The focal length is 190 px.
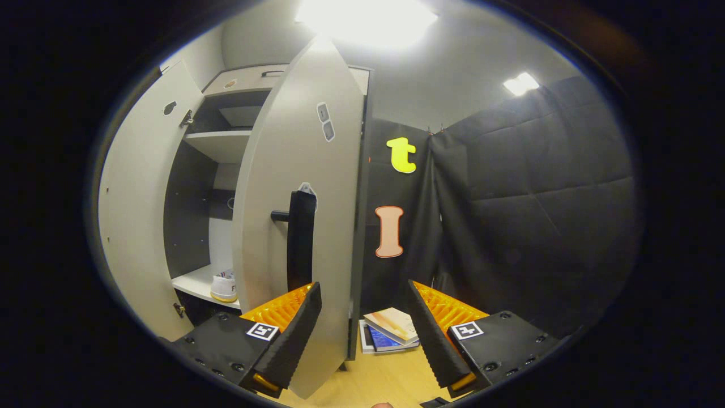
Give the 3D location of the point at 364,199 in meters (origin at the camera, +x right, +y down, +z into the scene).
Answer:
(0.000, -0.019, 0.354)

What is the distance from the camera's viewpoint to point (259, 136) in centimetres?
13.8

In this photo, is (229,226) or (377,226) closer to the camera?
(229,226)

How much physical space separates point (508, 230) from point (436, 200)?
1.726 feet

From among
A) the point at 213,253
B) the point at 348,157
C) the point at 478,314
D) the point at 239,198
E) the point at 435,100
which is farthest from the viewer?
the point at 435,100

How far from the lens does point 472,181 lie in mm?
772

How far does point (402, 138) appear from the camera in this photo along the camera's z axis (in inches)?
42.77

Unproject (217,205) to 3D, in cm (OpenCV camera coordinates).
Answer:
(-53.7, -1.2, 49.8)

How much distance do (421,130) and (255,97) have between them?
1.097 m

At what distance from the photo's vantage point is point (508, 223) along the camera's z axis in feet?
1.841

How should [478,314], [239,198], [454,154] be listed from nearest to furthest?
[478,314] → [239,198] → [454,154]

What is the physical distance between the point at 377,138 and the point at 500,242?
3.025ft

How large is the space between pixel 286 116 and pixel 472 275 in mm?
966

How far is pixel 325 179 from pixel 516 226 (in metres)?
0.717

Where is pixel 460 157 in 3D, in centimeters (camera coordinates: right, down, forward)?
(52.7, -32.0, 86.4)

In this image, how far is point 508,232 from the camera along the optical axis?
55.8 centimetres

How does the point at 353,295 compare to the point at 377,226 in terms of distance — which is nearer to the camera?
the point at 353,295

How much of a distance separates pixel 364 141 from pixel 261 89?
34.7cm

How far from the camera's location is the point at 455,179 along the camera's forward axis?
2.917 ft

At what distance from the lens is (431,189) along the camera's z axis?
106.8cm

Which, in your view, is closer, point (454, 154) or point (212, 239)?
point (212, 239)

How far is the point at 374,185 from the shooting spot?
0.980 metres

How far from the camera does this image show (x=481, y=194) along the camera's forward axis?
2.353ft
